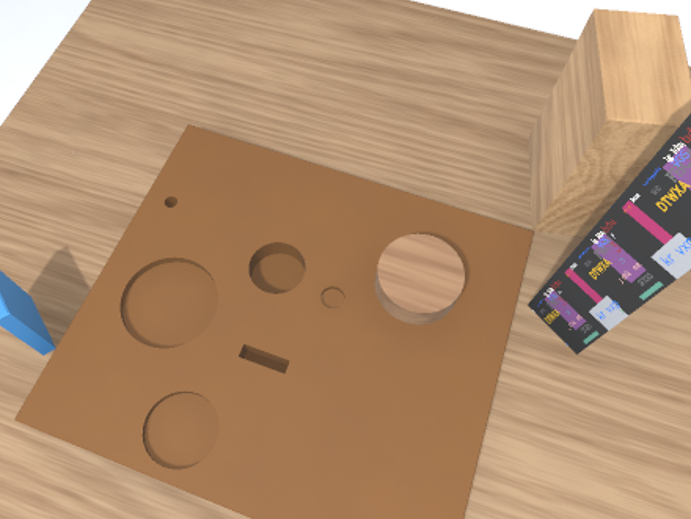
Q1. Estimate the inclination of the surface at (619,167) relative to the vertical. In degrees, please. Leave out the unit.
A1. 0

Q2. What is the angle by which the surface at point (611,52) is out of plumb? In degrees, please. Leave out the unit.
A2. 90

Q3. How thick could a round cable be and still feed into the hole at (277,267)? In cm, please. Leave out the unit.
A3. 3

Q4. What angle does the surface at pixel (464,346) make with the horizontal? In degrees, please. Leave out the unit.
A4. 0

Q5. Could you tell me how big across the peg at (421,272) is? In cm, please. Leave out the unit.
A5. 4

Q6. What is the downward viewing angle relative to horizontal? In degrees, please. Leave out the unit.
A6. 64

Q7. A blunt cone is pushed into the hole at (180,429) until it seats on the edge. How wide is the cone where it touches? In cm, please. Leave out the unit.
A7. 4

